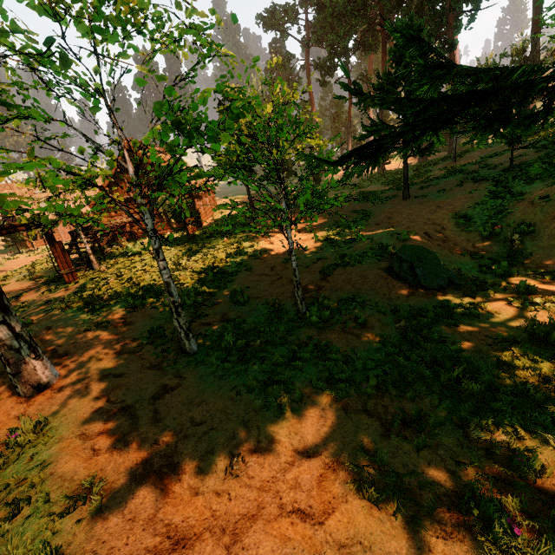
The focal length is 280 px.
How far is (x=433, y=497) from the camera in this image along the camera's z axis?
356 cm

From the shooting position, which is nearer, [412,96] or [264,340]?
[264,340]

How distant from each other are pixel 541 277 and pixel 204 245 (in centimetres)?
1512

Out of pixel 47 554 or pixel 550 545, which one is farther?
pixel 47 554

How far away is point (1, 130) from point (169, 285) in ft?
13.2

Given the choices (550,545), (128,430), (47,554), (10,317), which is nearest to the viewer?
(550,545)

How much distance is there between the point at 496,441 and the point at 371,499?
2055 mm

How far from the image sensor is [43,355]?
6816 mm

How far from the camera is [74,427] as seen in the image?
213 inches

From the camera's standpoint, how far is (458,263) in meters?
10.1

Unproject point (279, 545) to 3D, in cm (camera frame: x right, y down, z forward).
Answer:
(3, 315, 326)

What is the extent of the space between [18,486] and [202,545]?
10.7 ft

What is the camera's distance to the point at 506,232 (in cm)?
1076

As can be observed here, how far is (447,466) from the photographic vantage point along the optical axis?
3.86 m

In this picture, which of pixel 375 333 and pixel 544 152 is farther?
pixel 544 152

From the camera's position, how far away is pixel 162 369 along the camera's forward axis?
6.66 meters

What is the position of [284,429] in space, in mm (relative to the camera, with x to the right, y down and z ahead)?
(125, 2573, 4691)

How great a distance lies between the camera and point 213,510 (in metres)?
3.70

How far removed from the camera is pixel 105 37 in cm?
462

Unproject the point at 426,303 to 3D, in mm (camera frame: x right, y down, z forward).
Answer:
(4139, 736, 7723)

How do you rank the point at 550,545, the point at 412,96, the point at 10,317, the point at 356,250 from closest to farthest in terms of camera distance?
the point at 550,545 → the point at 10,317 → the point at 356,250 → the point at 412,96

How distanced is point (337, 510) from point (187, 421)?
2918 mm

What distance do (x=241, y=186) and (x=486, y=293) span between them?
68.4 m
